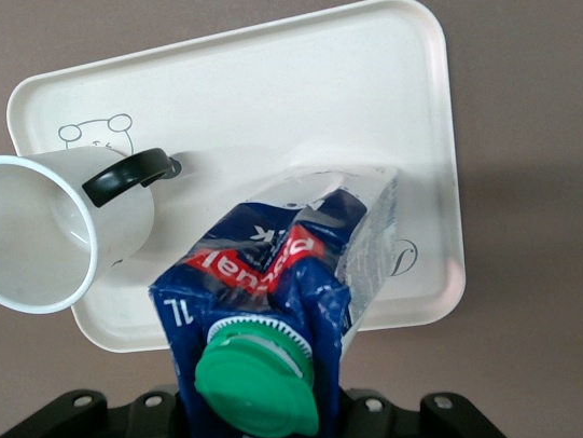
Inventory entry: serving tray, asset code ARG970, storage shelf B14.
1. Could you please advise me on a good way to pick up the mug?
Grip it by its black handle.
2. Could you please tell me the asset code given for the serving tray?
ARG970
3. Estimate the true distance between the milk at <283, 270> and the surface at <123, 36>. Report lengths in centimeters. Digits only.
26.1
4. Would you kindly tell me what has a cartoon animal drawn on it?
The cartoon animal is drawn on the white tray, next to the mug.
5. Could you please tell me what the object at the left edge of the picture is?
It is a white mug with a dark rim and handle.
